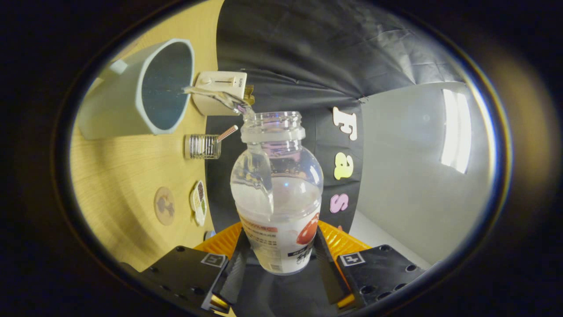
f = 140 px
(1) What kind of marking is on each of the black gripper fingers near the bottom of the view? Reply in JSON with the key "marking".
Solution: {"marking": "square black-and-white tag"}
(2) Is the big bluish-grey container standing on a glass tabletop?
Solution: No, the surface by the bluish-grey container looks like light wood, not glass.
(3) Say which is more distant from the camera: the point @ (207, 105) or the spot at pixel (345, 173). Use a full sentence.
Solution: In terms of distance to the camera, between the point @ (207, 105) and the spot at pixel (345, 173) the larger belongs to the spot at pixel (345, 173).
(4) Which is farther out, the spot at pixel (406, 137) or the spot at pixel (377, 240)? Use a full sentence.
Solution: Of the spot at pixel (406, 137) and the spot at pixel (377, 240), the more distant from the viewpoint is the spot at pixel (377, 240).
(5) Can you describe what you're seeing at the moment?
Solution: Through a round fisheye view, my black and orange gripper is at a clear plastic bottle, with a wooden surface holding a large bluish-grey container and other items on the left, and colourful letters on black material to the right.
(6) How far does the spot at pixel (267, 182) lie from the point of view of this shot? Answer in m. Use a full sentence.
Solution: The camera is separated from the spot at pixel (267, 182) by 0.080m.
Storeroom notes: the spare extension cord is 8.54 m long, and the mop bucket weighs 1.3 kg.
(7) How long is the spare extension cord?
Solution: The spare extension cord is 8.54 m long.
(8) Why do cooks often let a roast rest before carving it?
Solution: Resting lets the juices settle back through the meat, so less runs out when it's carved.
